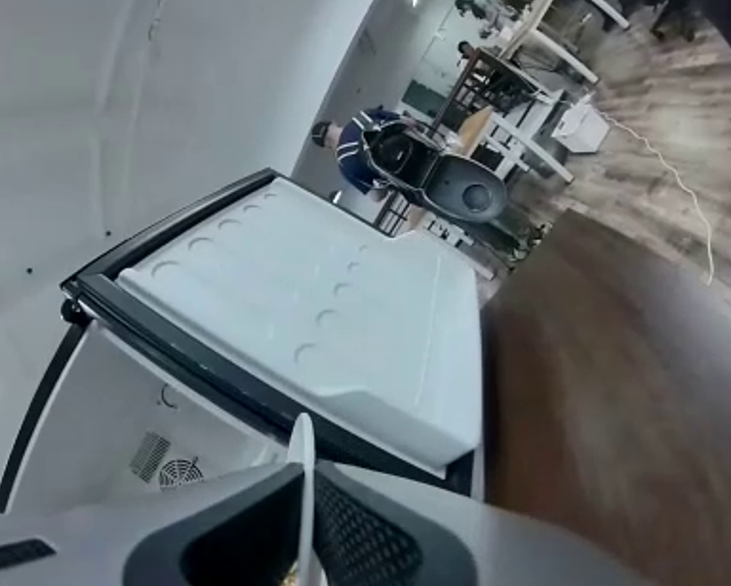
Depth-wise, which is further back, the open door located at [318, 299] or pixel [440, 252]? pixel [440, 252]
Distance from pixel [440, 252] to the open door located at [318, 299] in m? Leave out the unit. 0.281
Guess how far pixel [560, 238] is from the lens. Answer in m. Leave out the unit. 0.452
What is the distance between the camera and pixel [120, 309] in m? Leave out the unit. 0.190
how far is pixel [170, 392] from pixel [143, 82] in real life
Answer in m. Leave out the unit. 3.381
Work out how far pixel [282, 261] is from the camera's viewpoint. Answer in m. Leave out the unit. 0.337
From where this photo was taken, how far away is pixel [530, 406] in m? Leave out the unit. 0.297
Kindly provide the distance between pixel [282, 261] and pixel [530, 406]. Answer in m. Leave out the unit. 0.334
